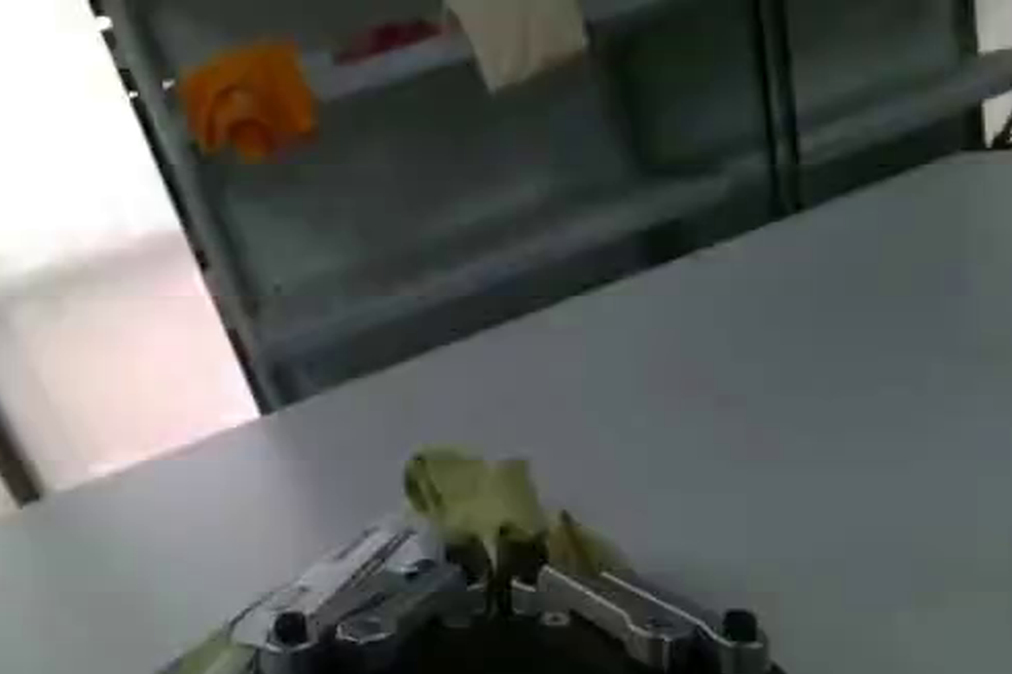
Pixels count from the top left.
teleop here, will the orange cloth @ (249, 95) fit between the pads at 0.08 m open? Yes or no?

no

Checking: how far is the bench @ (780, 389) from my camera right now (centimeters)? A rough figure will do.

38

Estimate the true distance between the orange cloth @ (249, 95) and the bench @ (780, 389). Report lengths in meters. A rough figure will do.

0.89

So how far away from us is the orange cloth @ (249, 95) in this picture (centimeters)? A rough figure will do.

99

